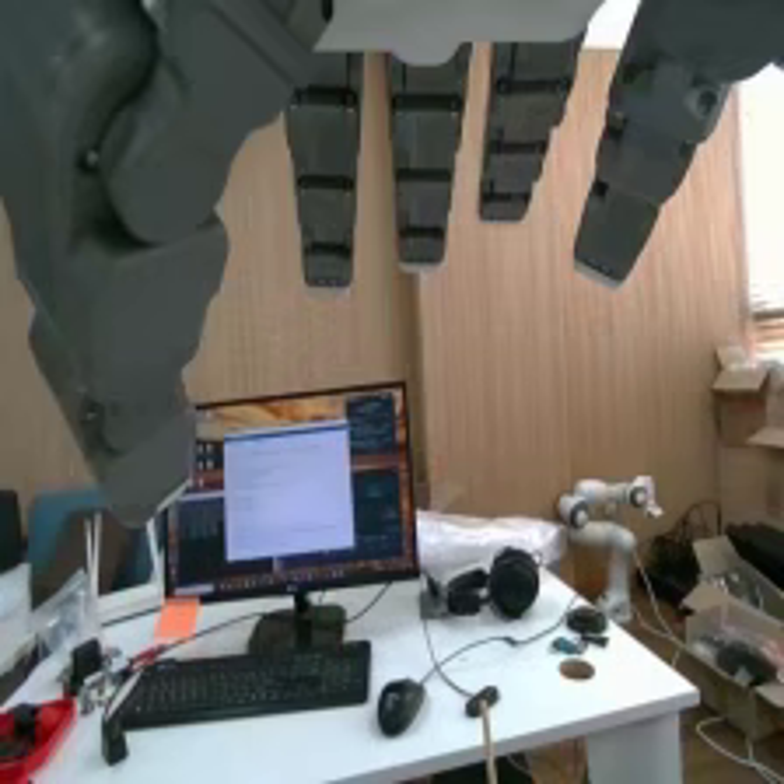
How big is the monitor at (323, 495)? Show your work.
Physical size ≈ 49.4 cm
Edge pixels: (178, 506), (412, 489)
Size in pixels = √((412 − 178)² + (506 − 489)²) = 235 px
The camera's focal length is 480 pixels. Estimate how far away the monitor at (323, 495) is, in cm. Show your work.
Distance = focal length × physical size ÷ size in pixels = 480 × 49.4 ÷ 235 = 100.9 cm
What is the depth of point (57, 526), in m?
2.239
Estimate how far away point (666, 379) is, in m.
2.890
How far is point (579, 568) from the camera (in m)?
2.801
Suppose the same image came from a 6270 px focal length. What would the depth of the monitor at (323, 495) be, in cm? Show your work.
Distance = focal length × physical size ÷ size in pixels = 6270 × 49.4 ÷ 235 = 1318.0 cm
